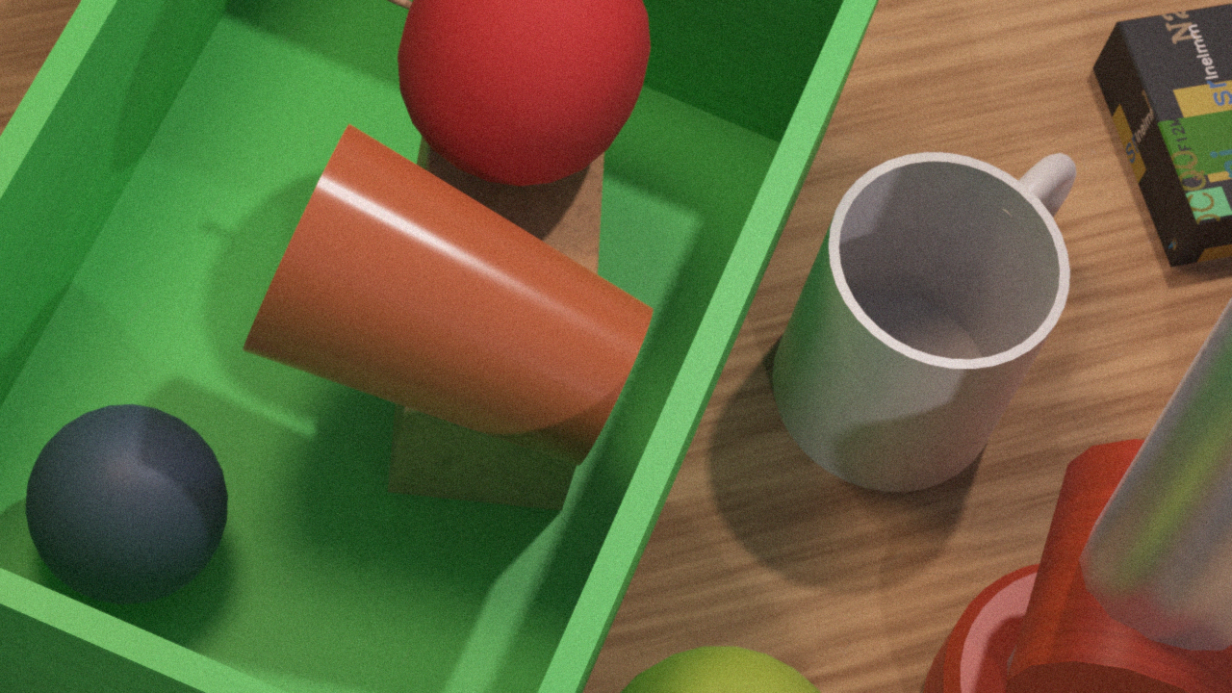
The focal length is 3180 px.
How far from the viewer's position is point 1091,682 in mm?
835

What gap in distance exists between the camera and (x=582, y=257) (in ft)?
3.04

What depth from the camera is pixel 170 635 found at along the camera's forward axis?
3.008 feet

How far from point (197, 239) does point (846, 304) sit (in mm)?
207

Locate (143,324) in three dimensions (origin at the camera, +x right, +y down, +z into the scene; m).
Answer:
(-0.143, -0.007, 0.961)

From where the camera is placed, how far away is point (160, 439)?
34.87 inches

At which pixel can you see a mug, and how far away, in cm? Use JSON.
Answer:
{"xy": [936, 294], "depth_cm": 100.0}

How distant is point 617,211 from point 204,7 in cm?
14.4

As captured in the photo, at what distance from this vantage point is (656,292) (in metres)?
0.99

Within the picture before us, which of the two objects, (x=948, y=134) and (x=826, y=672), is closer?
(x=826, y=672)

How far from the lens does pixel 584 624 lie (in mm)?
811

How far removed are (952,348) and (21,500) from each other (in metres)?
0.29

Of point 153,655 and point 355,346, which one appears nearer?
point 153,655

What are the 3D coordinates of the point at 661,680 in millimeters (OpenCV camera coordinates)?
(13, 92, 875)

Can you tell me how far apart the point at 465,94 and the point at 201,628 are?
174mm

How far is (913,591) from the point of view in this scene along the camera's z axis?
96.3 centimetres

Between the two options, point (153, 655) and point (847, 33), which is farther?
point (847, 33)

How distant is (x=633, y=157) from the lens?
1015 mm
